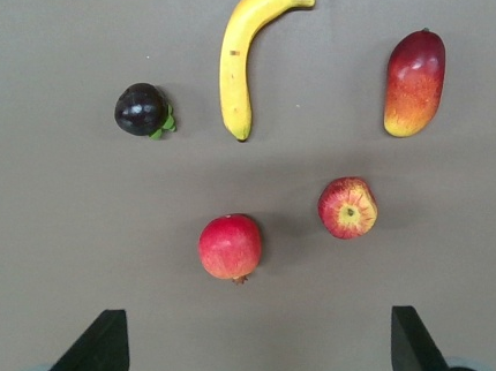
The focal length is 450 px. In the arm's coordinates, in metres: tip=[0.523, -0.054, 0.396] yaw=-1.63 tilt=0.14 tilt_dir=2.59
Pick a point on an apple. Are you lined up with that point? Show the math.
Apple: at (347, 206)
Where the gripper would land: (304, 130)
Gap right in the picture ~ 0.051 m
Gap up in the picture ~ -0.080 m
Picture right, in the arm's axes = (cos(yaw), sin(yaw)) = (cos(-1.63), sin(-1.63)) = (-0.059, -0.998)
Picture up, in the arm's axes = (-sin(yaw), cos(yaw)) = (0.998, -0.059)
Move = gap right * picture right + gap up * picture up = 0.051 * (-0.059, -0.998) + (-0.080) * (0.998, -0.059) = (-0.083, -0.046) m
New position = tip + move = (0.523, -0.054) + (-0.083, -0.046) = (0.440, -0.100) m
Length of the move = sqrt((-0.083)**2 + (-0.046)**2) = 0.095 m
Lined up (within 0.02 m)? 0.095 >= 0.02, so no
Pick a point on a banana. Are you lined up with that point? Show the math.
Banana: at (265, 2)
Where the gripper would land: (304, 130)
Gap right in the picture ~ -0.040 m
Gap up in the picture ~ 0.150 m
Picture right, in the arm's axes = (cos(yaw), sin(yaw)) = (cos(-1.63), sin(-1.63)) = (-0.059, -0.998)
Picture up, in the arm's axes = (-sin(yaw), cos(yaw)) = (0.998, -0.059)
Move = gap right * picture right + gap up * picture up = -0.040 * (-0.059, -0.998) + 0.150 * (0.998, -0.059) = (0.152, 0.031) m
New position = tip + move = (0.523, -0.054) + (0.152, 0.031) = (0.675, -0.023) m
Length of the move = sqrt(0.152**2 + 0.031**2) = 0.155 m
Lined up (within 0.02 m)? 0.155 >= 0.02, so no
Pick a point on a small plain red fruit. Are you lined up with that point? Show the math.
Small plain red fruit: at (230, 247)
Where the gripper would land: (304, 130)
Gap right in the picture ~ -0.087 m
Gap up in the picture ~ -0.127 m
Picture right, in the arm's axes = (cos(yaw), sin(yaw)) = (cos(-1.63), sin(-1.63)) = (-0.059, -0.998)
Picture up, in the arm's axes = (-sin(yaw), cos(yaw)) = (0.998, -0.059)
Move = gap right * picture right + gap up * picture up = -0.087 * (-0.059, -0.998) + (-0.127) * (0.998, -0.059) = (-0.122, 0.094) m
New position = tip + move = (0.523, -0.054) + (-0.122, 0.094) = (0.401, 0.040) m
Length of the move = sqrt((-0.122)**2 + 0.094**2) = 0.154 m
Lined up (within 0.02 m)? 0.154 >= 0.02, so no
